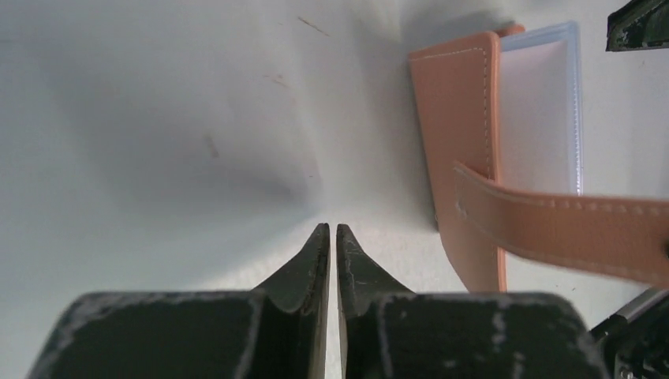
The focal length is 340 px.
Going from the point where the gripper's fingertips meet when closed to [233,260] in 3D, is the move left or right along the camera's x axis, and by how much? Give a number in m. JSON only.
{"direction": "left", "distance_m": 0.044}

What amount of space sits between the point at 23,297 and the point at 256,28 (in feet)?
0.435

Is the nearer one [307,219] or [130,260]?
[130,260]

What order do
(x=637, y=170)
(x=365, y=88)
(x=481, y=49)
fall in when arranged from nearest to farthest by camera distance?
1. (x=481, y=49)
2. (x=365, y=88)
3. (x=637, y=170)

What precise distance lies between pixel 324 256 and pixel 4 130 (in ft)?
0.371

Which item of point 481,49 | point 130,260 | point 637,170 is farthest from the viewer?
point 637,170

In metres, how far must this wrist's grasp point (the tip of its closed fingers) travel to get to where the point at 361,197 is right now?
0.032

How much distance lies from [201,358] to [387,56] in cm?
16.1

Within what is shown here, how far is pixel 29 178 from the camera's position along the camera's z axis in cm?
11.6

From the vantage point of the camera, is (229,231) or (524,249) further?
(229,231)

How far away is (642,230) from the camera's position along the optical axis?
0.072 metres

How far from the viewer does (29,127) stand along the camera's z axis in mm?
113

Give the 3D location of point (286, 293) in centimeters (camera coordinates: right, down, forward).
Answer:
(-1.1, 2.3, 7.6)

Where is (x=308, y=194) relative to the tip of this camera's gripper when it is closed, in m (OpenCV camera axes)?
(-0.011, -0.016, 0.012)

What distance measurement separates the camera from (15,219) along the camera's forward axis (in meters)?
0.116

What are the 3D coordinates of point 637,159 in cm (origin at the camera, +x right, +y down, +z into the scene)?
(25.2, -2.7, 28.1)

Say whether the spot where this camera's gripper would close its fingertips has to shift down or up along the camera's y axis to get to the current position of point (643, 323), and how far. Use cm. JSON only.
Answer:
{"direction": "down", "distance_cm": 11.2}

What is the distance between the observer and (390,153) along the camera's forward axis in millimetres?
176

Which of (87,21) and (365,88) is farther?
(365,88)

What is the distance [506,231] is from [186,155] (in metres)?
0.118

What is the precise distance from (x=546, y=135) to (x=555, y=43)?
3.6 cm

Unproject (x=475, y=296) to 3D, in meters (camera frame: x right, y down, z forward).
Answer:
(0.014, 0.010, 0.033)

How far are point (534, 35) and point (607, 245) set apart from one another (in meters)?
0.096

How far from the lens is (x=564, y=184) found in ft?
0.455

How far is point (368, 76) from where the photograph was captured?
6.38 inches

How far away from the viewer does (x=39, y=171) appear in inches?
4.58

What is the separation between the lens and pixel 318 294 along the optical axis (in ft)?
0.261
